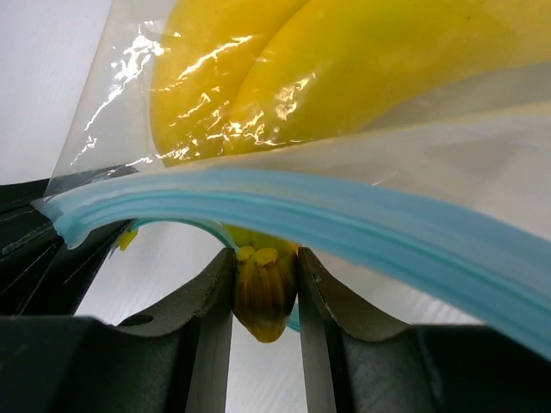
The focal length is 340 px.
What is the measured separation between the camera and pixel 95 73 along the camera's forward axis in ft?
0.776

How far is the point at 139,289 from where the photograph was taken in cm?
24.0

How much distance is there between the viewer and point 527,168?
161mm

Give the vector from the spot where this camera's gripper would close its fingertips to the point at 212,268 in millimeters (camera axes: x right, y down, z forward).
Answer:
(-17, 0, -37)

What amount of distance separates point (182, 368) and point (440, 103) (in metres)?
0.163

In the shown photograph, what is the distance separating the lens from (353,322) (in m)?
0.073

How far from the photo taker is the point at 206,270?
11.3cm

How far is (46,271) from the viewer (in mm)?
114

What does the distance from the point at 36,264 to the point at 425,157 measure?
6.67 inches

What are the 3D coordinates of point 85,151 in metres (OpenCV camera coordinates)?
(-0.131, -0.040, 0.231)

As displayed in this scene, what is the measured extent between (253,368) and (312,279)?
0.455 ft

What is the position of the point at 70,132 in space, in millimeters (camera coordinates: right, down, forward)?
(-151, -56, 245)

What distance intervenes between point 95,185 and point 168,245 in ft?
0.387

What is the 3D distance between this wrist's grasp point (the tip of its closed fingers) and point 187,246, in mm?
94

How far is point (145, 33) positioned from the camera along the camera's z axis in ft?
0.708

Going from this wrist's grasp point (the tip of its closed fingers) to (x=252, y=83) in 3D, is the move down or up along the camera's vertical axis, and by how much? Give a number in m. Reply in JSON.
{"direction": "up", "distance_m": 0.075}

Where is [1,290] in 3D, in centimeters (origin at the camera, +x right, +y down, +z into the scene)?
(-8.2, 2.4, 10.0)

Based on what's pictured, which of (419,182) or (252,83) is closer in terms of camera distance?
(252,83)

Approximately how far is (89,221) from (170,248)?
0.379 feet

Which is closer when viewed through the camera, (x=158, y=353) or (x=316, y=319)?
(x=158, y=353)

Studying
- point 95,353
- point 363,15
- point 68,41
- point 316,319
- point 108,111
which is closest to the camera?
point 95,353

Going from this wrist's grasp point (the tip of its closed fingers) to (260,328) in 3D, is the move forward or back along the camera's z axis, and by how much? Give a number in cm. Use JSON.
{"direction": "back", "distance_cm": 2.5}

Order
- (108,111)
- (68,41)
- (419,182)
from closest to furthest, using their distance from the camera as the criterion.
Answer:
(419,182) → (108,111) → (68,41)

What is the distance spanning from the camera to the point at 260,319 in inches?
4.81

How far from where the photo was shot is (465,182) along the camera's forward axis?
6.53 inches

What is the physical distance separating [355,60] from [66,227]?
0.128 m
